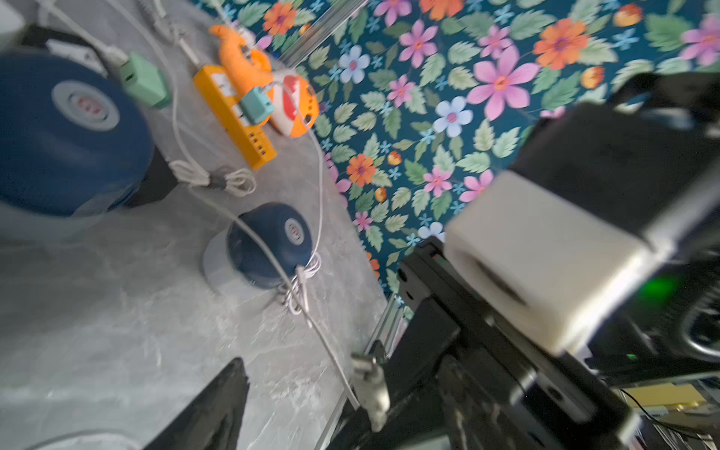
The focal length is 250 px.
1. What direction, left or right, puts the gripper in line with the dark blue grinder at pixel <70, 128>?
left
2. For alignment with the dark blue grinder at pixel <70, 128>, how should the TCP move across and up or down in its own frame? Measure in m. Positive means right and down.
-0.159, -0.070
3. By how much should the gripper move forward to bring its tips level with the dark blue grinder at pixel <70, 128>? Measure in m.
0.090
